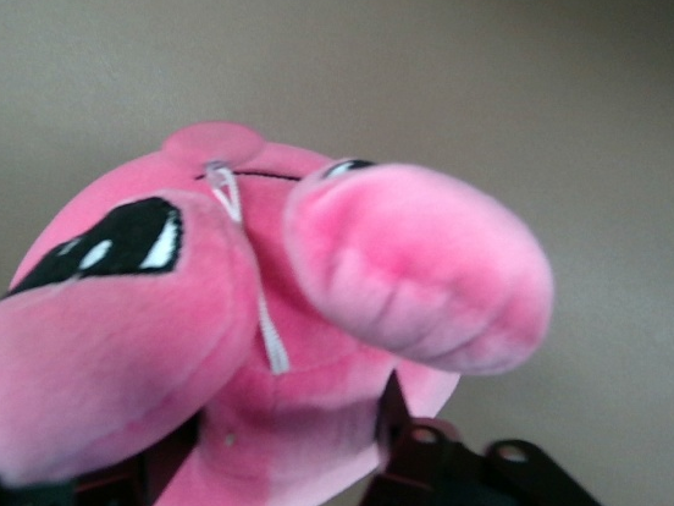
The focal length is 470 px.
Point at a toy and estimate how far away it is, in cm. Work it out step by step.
Pixel: (247, 280)
Edge pixels: (10, 484), (443, 175)
Size in the image = √((443 - 10)² + (484 - 175)²) = 532 px
Physical size ≈ 14.1 cm
Depth = focal length · physical size / size in the image = 470 · 14.1 / 532 = 12.5 cm
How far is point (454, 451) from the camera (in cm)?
11.3
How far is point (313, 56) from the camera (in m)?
0.262
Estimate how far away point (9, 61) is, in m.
0.257
